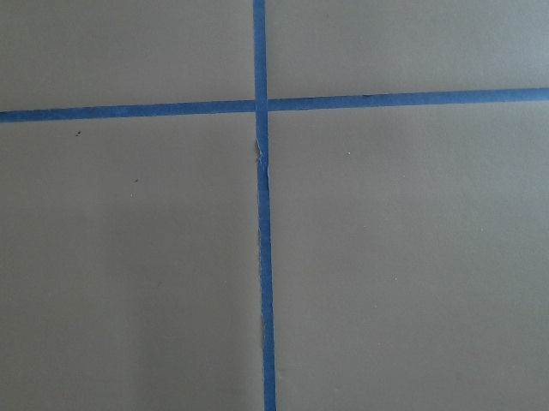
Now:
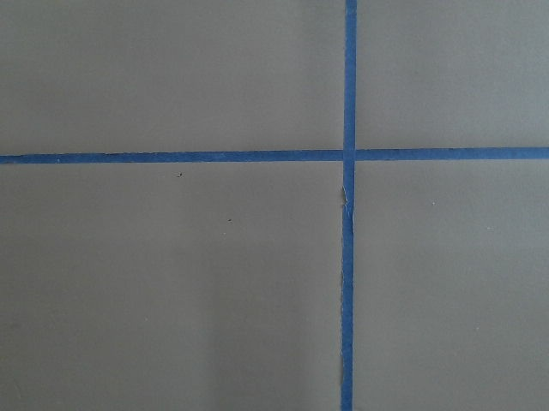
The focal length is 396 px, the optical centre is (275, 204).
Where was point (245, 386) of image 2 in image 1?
[162, 357]
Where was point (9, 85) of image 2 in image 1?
out of view
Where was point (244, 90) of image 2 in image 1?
[145, 37]
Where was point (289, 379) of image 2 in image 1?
[208, 346]
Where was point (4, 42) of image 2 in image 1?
out of view
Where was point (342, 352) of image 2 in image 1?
[262, 313]
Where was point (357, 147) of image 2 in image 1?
[269, 97]
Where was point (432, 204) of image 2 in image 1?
[348, 154]
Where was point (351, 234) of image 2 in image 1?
[266, 189]
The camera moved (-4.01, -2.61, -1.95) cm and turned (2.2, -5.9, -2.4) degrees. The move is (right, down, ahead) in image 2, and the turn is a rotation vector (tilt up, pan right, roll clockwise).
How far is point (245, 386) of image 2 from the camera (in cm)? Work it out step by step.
Match in image 1: (162, 357)
Lens distortion: small
With the camera's turn undone = (162, 357) rotated by (-2.2, 5.9, 2.4) degrees = (197, 367)
Parallax in x = 197 − 245 = -48 px
Pixels from centre = 197 − 275 = -78 px
Depth = (focal length × move right − pixels from centre × move ahead) ÷ parallax = (396 × (-4.01) − (-78) × (-1.95)) ÷ (-48) = (-1587.96 − 152.1) ÷ (-48) = -1740.06 ÷ (-48) = 36.3 cm
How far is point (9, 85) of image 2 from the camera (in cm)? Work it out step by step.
Match in image 1: out of view, so can't triangulate
Depth by eye ≈ 40.7 cm
